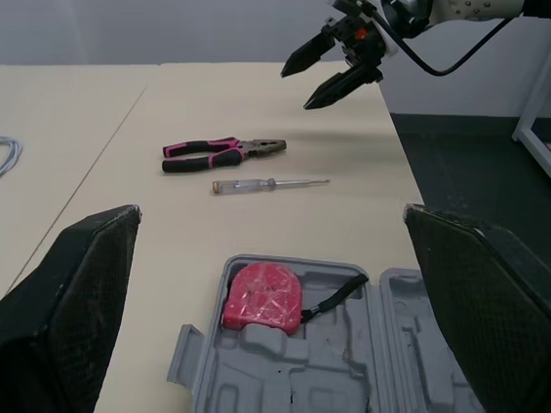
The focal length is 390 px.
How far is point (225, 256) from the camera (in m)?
0.36
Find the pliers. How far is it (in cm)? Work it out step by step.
Position in the image: (231, 150)
Edge pixels: (168, 159), (285, 147)
Apparent size = √((285 - 168)² + (159 - 147)²) = 118 px
Real size ≈ 14.9 cm
Depth = focal length × real size / apparent size = 390 × 14.9 / 118 = 49.2 cm
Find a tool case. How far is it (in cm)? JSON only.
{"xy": [373, 355], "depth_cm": 26.0}
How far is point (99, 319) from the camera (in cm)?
7.2
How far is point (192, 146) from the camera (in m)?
0.49
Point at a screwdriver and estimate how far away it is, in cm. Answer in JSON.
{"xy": [240, 186], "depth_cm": 42.8}
